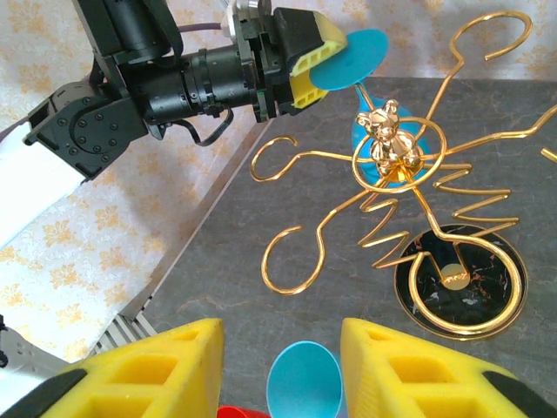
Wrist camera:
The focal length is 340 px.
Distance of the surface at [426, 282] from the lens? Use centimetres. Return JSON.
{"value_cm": 45.4}
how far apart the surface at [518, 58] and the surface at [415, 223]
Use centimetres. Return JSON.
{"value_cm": 30.6}
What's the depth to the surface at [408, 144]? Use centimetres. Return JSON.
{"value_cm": 23.1}
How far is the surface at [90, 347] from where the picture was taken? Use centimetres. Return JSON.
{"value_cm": 76.9}
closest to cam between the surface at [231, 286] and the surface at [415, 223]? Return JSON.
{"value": "surface at [415, 223]"}
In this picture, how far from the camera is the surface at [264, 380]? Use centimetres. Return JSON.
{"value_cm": 52.4}
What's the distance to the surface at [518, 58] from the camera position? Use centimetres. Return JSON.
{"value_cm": 52.9}
